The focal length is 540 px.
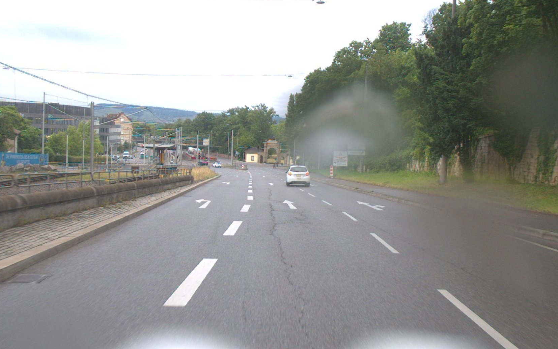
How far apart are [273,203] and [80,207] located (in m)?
7.73

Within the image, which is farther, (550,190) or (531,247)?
(550,190)

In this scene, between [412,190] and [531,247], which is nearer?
[531,247]

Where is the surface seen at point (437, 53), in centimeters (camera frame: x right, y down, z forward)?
(889, -650, 3029)

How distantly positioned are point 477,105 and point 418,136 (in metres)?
23.2

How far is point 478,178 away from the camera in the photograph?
3048cm

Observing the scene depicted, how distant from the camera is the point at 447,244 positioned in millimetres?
10550

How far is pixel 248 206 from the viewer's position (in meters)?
19.5

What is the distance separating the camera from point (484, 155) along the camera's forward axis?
32.5 m

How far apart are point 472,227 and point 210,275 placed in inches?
327

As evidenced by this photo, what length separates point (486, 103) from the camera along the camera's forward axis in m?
25.3

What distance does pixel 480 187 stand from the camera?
2671cm

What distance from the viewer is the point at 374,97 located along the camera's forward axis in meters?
64.8

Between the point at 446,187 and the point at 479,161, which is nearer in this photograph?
the point at 446,187

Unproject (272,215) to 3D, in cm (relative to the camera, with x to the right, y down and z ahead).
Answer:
(-19, 116, 1626)

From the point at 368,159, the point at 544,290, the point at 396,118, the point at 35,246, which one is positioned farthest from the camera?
the point at 368,159

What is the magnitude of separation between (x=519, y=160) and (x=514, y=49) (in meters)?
6.36

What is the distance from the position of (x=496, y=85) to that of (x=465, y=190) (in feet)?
19.0

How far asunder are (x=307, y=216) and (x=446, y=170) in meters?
19.4

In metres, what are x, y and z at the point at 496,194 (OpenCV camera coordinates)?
(9.20, 0.81, 22.77)

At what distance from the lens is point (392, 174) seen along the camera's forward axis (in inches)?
1744

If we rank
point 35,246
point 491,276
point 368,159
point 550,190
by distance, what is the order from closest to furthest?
1. point 491,276
2. point 35,246
3. point 550,190
4. point 368,159

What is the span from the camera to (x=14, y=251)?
821 cm
